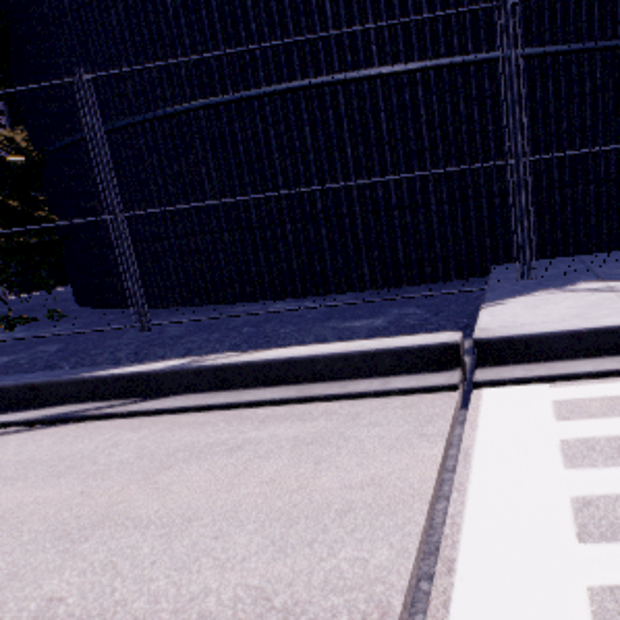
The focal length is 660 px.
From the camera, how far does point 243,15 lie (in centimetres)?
1020

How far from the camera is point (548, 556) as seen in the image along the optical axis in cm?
222

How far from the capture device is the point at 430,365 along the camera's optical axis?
4966 mm

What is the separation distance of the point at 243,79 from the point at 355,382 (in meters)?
6.69

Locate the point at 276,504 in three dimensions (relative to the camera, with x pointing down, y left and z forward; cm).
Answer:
(95, 15, 315)

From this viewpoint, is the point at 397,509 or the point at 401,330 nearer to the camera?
the point at 397,509

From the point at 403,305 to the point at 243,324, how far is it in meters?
2.03

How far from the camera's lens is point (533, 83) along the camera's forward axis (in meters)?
9.47

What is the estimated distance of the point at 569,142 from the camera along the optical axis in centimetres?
957

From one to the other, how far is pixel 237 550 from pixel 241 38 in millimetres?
8899

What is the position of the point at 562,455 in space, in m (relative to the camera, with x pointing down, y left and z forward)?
(0.72, -1.26, 3.10)

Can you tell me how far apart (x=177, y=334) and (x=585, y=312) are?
16.9 feet

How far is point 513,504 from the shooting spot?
8.78ft

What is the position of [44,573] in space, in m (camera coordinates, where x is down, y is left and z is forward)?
(1.13, 1.11, 2.89)

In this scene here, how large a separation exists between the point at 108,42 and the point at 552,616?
11423 mm

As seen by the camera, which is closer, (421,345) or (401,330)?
(421,345)

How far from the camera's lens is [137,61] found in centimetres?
1125

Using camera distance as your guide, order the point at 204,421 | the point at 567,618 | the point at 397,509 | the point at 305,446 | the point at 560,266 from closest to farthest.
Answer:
the point at 567,618 → the point at 397,509 → the point at 305,446 → the point at 204,421 → the point at 560,266

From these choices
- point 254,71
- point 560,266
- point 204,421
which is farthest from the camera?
point 254,71

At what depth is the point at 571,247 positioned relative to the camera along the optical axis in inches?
384

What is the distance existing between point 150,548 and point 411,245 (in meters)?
7.61

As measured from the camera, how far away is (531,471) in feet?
9.76

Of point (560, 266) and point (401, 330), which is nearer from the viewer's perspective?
point (401, 330)
